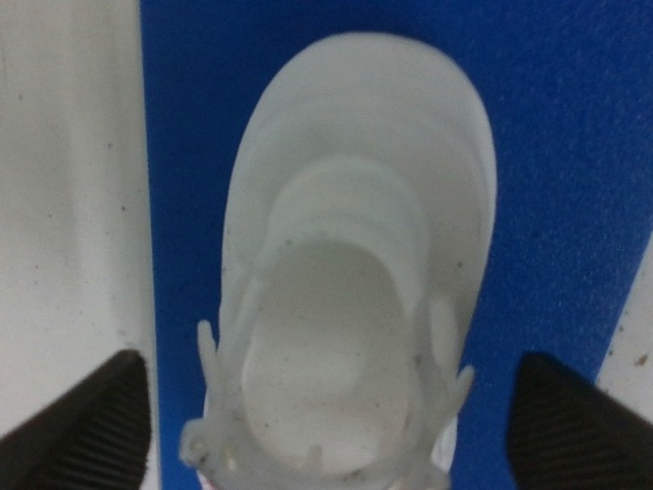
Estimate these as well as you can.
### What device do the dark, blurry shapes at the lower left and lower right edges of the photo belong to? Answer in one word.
Gripper

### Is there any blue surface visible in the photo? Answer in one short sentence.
Yes, there is a blue surface in view.

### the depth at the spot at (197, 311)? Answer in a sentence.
The distance from the camera to the spot at (197, 311) comes out to 14.1cm.

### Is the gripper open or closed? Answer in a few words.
It is open.

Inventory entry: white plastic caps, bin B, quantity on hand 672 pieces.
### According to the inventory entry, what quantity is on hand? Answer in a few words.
672 pieces

